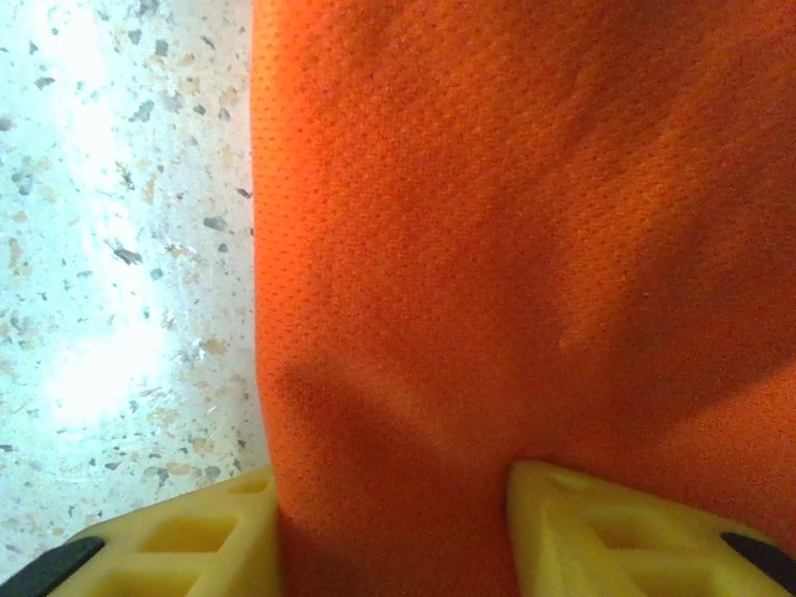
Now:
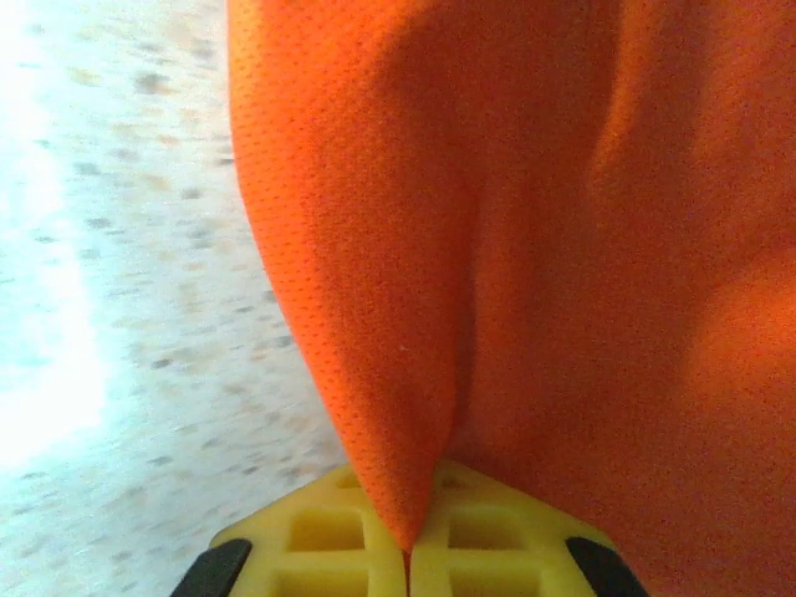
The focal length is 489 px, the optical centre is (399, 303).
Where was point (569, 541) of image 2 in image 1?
on the gripper
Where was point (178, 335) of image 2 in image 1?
[6, 301]
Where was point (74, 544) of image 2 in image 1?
out of view
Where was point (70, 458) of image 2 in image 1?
out of view
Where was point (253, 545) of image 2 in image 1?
on the gripper
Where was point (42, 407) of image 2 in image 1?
out of view
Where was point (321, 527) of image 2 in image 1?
on the gripper
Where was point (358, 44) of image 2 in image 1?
out of view
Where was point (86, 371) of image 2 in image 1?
out of view
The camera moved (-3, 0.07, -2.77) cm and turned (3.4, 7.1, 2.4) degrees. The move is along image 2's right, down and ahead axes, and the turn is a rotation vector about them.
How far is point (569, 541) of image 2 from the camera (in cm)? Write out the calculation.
In image 1: it moves with the camera, so can't triangulate
Estimated depth ≈ 6.1 cm
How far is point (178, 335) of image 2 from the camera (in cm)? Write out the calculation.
In image 1: (6, 301)
Lens distortion: small
Corrected for the turn = (6, 301) rotated by (-3.4, -7.1, -2.4) degrees = (-106, 351)
Shift in x = -106 − 178 = -284 px
Pixels from centre = -106 − 399 = -505 px
Depth = (focal length × move right − pixels from centre × move ahead) / shift = (489 × (-3) − (-505) × (-2.77)) / (-284) = (-1467 − 1398.85) / (-284) = -2865.85 / (-284) = 10.1 cm
